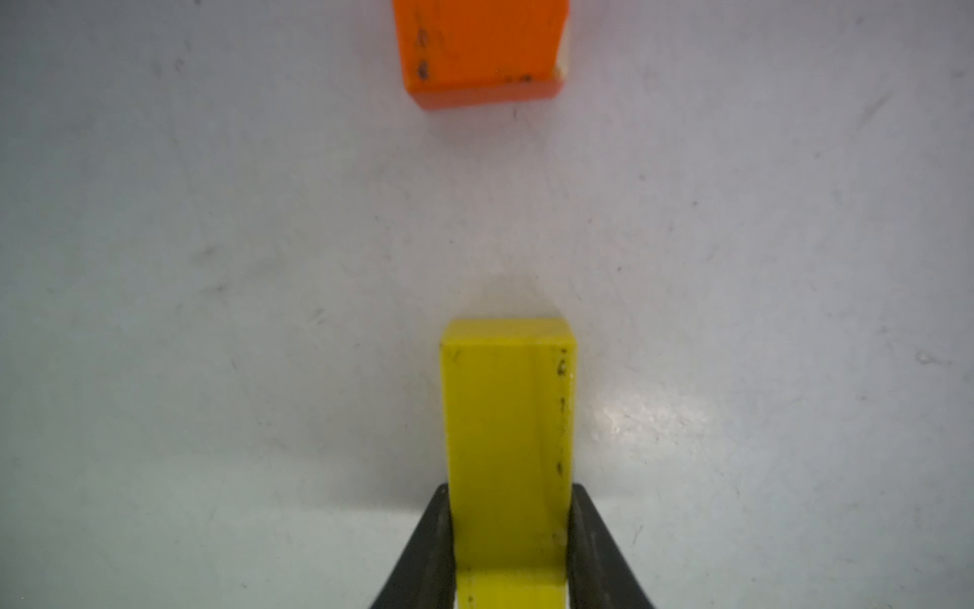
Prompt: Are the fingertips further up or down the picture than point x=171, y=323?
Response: down

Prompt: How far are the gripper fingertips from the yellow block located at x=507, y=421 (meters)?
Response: approx 0.035 meters

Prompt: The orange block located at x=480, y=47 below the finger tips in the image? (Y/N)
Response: N

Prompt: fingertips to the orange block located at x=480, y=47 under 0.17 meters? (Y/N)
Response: Y

